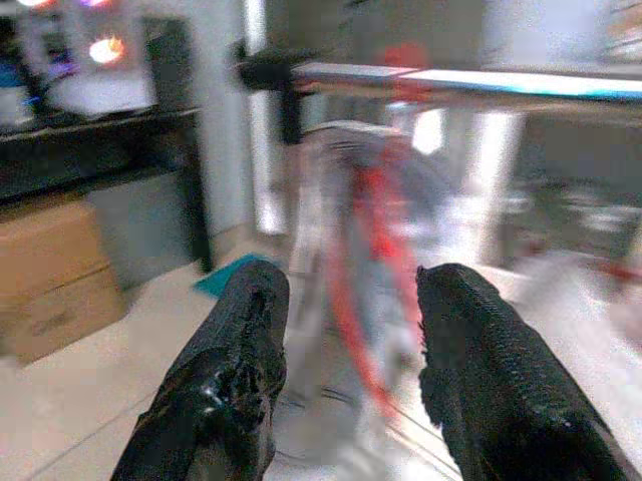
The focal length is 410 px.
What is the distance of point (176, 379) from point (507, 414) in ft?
0.17

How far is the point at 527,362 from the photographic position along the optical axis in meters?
0.06

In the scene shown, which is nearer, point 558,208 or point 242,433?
point 242,433

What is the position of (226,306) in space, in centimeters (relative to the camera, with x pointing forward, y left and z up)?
(7.7, 1.8, -1.3)

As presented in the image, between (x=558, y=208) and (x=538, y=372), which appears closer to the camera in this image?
(x=538, y=372)

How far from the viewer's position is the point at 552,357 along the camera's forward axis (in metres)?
0.06

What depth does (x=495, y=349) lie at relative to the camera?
6.7 centimetres

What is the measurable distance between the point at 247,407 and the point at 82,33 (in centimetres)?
121.5

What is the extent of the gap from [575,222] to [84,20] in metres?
1.24

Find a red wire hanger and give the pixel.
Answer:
[382, 212]

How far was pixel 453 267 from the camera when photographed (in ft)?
0.28

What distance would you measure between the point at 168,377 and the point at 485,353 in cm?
5.2

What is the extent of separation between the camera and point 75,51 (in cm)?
99.8

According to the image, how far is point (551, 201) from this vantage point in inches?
34.54

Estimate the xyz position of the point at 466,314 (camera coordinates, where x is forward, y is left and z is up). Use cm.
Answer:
(7.4, -2.7, -1.5)

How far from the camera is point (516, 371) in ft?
0.20

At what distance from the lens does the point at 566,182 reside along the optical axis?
33.50 inches
